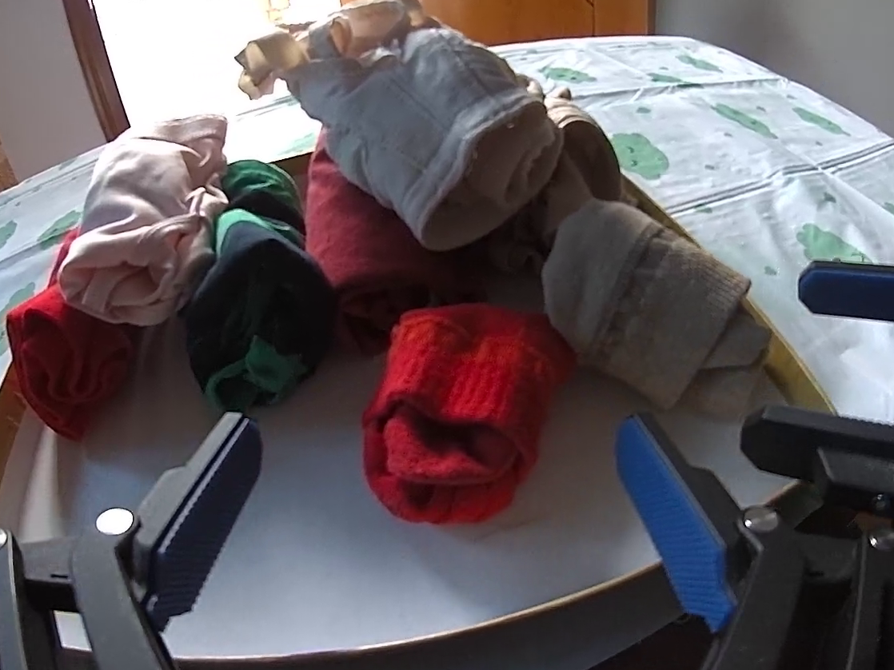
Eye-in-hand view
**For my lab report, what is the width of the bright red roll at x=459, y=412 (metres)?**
0.043 m

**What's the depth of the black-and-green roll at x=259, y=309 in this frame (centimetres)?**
14.7 cm

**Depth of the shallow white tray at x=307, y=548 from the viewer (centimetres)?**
12.2 cm

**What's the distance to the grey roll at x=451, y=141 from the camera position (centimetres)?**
14.2 cm

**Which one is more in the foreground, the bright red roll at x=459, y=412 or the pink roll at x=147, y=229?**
The bright red roll

